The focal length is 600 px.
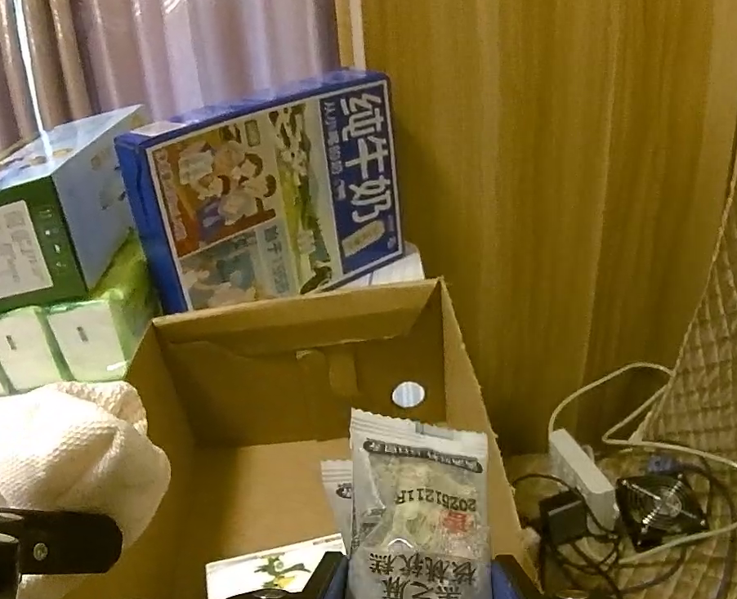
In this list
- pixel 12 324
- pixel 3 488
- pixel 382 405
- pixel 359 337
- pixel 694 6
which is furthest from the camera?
pixel 694 6

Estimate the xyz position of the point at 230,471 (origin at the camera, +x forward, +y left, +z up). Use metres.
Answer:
(0.456, 0.109, -0.130)

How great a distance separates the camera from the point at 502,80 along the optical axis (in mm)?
690

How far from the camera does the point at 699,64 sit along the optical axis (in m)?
0.679

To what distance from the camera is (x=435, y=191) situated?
75.4 centimetres

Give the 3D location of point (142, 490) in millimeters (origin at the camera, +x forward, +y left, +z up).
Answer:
(167, 68, -54)

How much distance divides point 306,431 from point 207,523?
4.24 inches

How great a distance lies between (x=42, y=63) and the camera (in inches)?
51.99

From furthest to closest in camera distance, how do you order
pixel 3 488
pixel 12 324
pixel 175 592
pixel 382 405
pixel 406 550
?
pixel 12 324, pixel 382 405, pixel 175 592, pixel 3 488, pixel 406 550

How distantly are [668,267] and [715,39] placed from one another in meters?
0.348

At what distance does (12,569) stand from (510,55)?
2.315 feet

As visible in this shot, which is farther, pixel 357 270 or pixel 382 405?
pixel 357 270

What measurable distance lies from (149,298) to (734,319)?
0.684 meters

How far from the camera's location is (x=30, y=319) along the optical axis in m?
0.548

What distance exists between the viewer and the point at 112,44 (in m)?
1.348

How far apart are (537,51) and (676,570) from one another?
0.671 metres

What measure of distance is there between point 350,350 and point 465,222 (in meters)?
0.391

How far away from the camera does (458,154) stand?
2.403 ft

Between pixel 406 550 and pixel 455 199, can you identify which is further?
pixel 455 199

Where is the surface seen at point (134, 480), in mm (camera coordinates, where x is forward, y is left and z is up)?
(163, 69, -50)

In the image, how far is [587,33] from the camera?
66.3cm

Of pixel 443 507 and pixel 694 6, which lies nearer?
pixel 443 507

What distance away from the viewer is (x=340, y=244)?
2.210ft
